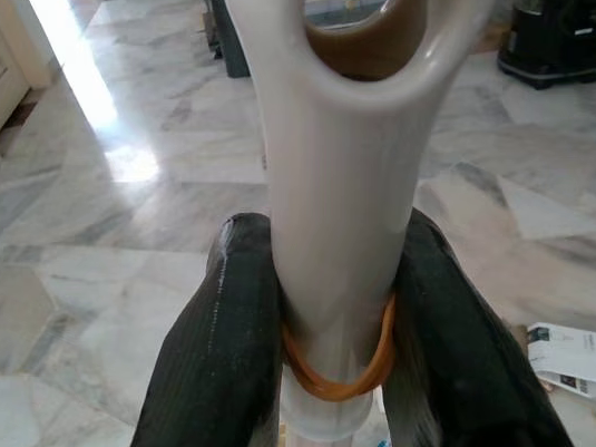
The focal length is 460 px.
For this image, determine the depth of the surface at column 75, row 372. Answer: 98.7 centimetres.
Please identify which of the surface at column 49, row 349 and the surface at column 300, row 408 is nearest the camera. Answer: Should be the surface at column 300, row 408.
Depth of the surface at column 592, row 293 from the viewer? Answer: Approximately 95.3 centimetres.
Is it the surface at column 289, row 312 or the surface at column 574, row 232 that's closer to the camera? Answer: Closer: the surface at column 289, row 312
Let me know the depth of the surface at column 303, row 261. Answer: About 6.6 centimetres from the camera.
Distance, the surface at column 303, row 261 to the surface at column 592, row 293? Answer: They're about 108.3 centimetres apart.
